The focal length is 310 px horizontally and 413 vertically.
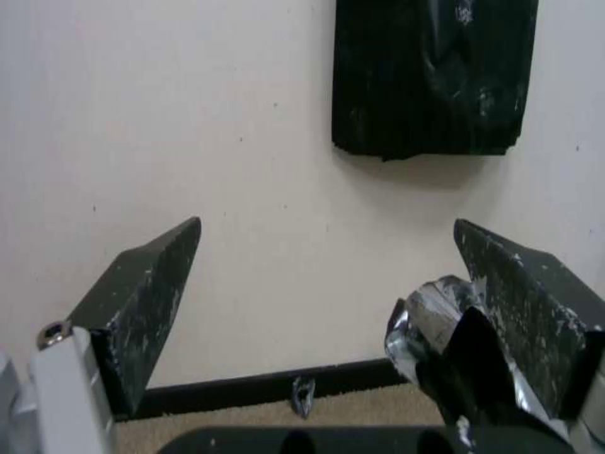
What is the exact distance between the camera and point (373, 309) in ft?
2.11

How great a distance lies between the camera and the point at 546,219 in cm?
61.3

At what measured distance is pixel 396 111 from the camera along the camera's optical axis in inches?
19.04

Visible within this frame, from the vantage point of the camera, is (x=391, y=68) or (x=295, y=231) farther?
(x=295, y=231)

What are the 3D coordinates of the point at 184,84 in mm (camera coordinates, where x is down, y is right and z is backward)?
(-172, -186, -485)

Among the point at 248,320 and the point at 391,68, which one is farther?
the point at 248,320

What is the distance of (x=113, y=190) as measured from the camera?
1.707 feet

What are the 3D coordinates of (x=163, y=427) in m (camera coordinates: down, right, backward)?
(0.306, -0.290, -0.636)

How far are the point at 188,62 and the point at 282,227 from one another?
0.841ft

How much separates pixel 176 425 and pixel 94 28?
22.15 inches

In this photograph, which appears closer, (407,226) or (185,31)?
(185,31)

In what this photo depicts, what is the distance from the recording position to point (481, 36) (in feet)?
1.48

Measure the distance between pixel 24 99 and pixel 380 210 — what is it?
59.7cm

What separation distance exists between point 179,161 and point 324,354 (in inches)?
16.08

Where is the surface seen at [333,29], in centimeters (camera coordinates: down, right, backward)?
(-23.5, 4.8, -48.2)

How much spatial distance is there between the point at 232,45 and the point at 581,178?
2.199ft

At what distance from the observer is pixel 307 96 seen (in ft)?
1.66

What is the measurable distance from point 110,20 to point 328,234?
1.412 ft

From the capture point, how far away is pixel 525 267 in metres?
0.09

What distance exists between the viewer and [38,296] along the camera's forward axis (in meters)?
0.56

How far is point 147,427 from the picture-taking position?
2.093 feet
